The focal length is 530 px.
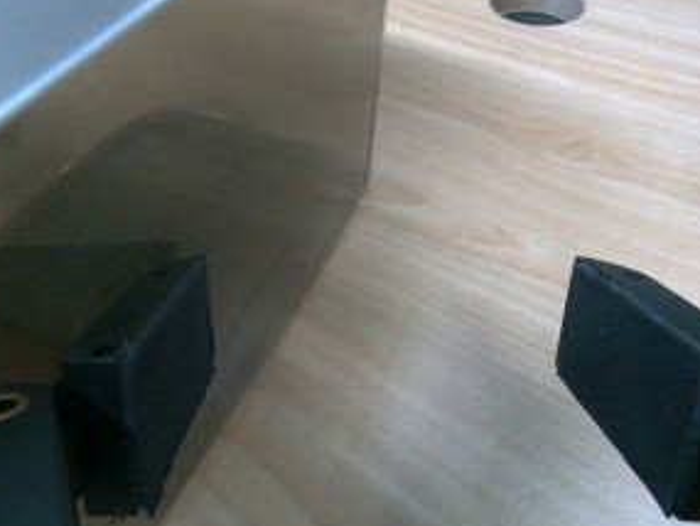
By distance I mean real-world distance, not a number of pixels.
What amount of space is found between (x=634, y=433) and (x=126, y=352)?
0.250 feet

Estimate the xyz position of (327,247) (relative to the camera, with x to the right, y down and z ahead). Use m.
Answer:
(-0.008, -0.006, 0.191)

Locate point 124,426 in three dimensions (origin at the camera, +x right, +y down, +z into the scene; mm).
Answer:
(-29, 21, 67)

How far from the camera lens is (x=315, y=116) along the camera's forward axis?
5.99 inches

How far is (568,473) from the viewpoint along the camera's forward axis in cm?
14.0

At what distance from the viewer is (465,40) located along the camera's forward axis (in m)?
0.274

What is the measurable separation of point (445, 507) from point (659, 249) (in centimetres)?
11.7

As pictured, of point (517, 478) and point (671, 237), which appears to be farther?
point (671, 237)

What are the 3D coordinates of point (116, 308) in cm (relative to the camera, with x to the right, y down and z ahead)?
(-3.5, 0.7, 7.9)

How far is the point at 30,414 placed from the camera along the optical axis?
6.0 centimetres

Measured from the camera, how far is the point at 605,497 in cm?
13.6

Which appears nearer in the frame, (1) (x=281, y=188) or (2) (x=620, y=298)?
(2) (x=620, y=298)

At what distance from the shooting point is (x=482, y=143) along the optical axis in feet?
0.735

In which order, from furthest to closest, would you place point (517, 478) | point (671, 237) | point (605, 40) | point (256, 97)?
point (605, 40) → point (671, 237) → point (517, 478) → point (256, 97)

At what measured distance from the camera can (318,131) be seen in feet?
0.521

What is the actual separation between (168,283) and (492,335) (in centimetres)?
11.1

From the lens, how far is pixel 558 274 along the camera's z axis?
0.181 meters

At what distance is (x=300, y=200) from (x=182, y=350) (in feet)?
0.289

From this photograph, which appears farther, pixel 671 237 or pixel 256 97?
pixel 671 237

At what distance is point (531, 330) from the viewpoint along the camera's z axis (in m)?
0.167

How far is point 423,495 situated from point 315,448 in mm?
31

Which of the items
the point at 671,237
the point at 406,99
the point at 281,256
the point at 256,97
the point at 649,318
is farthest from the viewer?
the point at 406,99

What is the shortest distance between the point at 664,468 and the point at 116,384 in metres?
0.076
